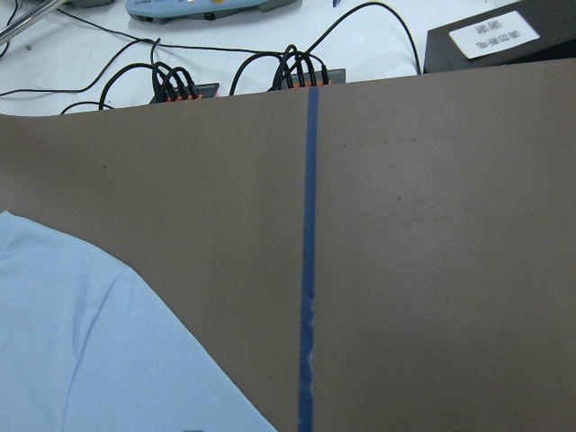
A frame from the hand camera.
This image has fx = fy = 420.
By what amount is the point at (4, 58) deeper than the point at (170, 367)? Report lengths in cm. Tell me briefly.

Depth difference is 42.6 centimeters.

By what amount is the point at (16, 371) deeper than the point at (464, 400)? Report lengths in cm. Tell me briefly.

Depth difference is 6.9 centimeters.

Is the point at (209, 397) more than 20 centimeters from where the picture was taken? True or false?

True.

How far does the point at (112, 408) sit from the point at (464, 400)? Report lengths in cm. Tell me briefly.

Estimated: 25.3 centimeters.

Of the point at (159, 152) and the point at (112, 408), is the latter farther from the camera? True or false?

False.

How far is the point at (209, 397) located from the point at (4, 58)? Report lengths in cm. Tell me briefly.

Close to 75.8 centimeters.

